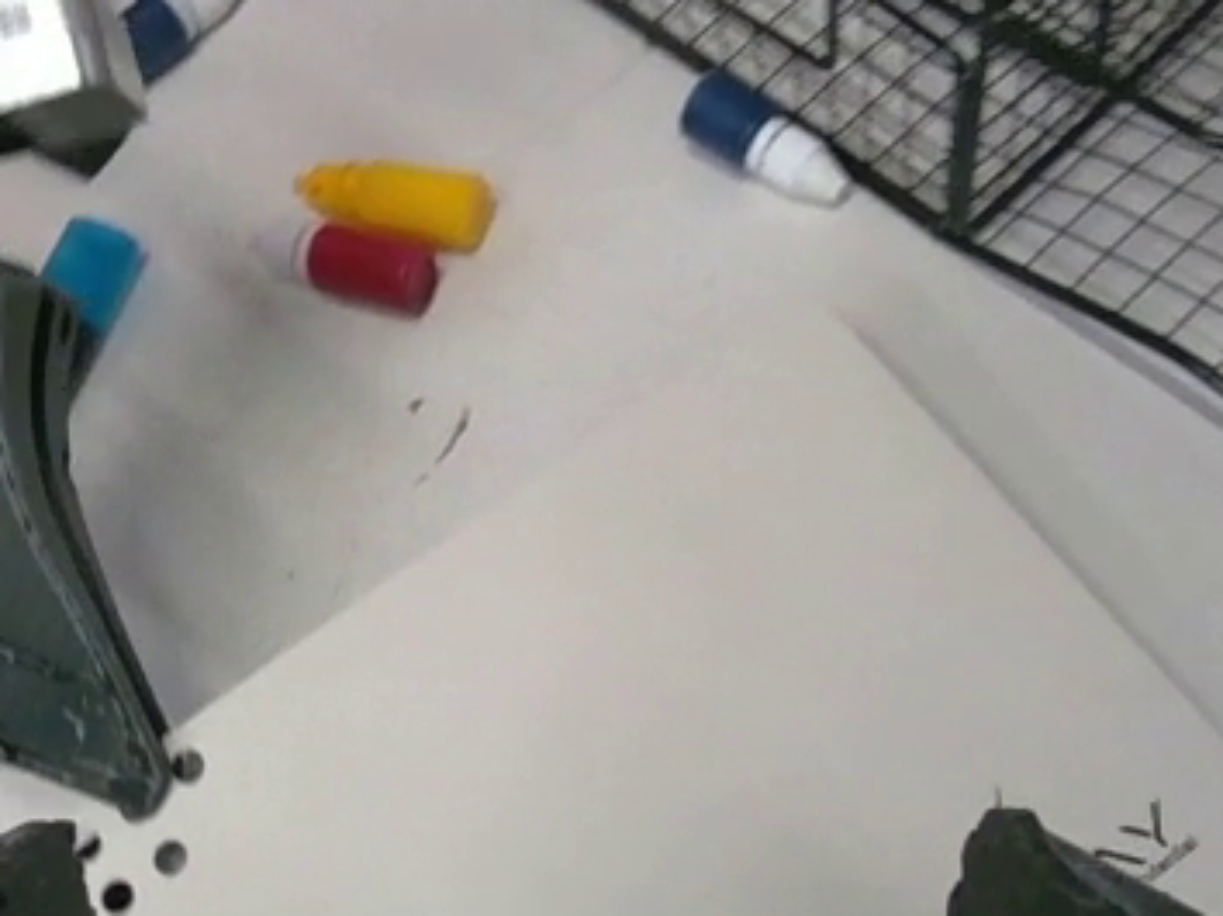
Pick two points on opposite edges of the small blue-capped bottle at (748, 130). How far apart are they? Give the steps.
Physical span ≈ 5.2 cm
Edges: (692, 97), (849, 191)
Span in pixels = sqrt((849 - 692)^2 + (191 - 97)^2) = 183 px
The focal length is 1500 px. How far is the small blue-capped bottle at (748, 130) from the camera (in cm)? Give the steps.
Distance from the camera = focal length * physical span / span in pixels = 1500 * 5.2 / 183 = 42.6 cm
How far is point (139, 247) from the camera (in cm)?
47.1
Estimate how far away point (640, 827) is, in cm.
33.8
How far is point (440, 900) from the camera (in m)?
0.337
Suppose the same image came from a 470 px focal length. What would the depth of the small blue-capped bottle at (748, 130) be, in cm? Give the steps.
Distance from the camera = focal length * physical span / span in pixels = 470 * 5.2 / 183 = 13.4 cm
